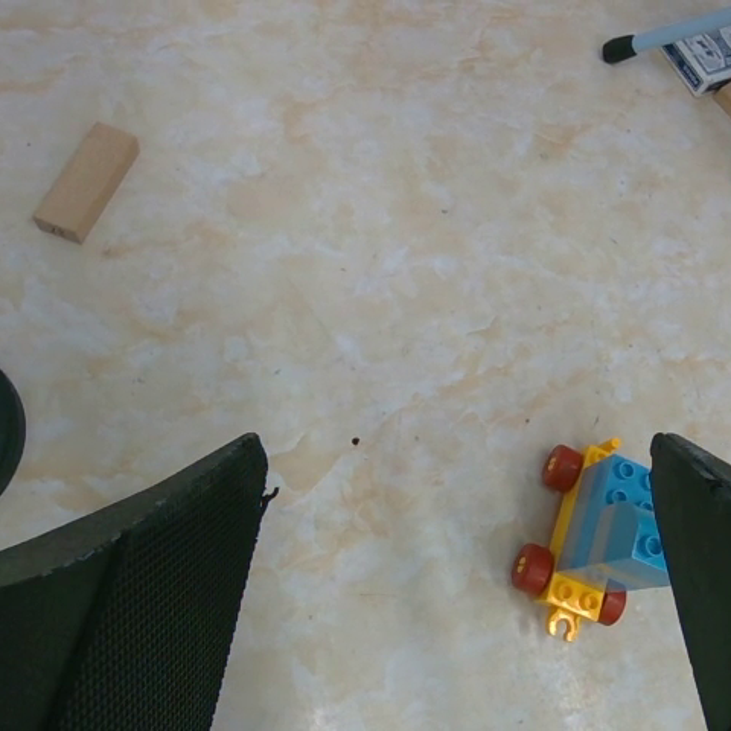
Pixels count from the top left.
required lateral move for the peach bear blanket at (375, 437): not visible
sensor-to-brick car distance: 0.333m
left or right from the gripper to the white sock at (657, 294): not in view
